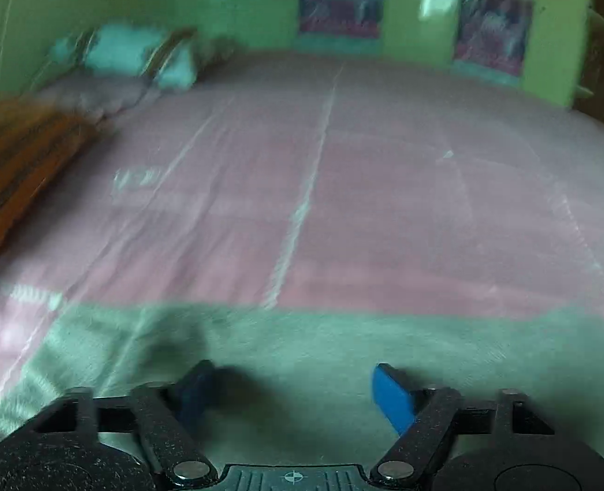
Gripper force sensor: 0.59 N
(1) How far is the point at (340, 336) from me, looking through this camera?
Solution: 17.4 cm
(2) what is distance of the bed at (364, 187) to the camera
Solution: 33.0 cm
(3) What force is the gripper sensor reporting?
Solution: The gripper force sensor reports 0.59 N.
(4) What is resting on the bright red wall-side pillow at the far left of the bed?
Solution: The pillow-like item at the far left of the bed is light teal, not bright red, and nothing is clearly resting on it.
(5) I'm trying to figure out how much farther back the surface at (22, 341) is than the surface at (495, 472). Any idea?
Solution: 12.4 cm
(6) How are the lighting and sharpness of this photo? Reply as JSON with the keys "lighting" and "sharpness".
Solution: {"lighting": "dim", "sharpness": "blurry"}
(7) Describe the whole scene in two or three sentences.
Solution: A wide bed with a pinkish sheet marked by pale lines fills most of the view, with a green cloth along the near edge. A light teal pillow or bolster lies at the far left, and an orange and dark striped item sits at the left edge. Behind the bed is a green wall, and a black gripper shows at the bottom.
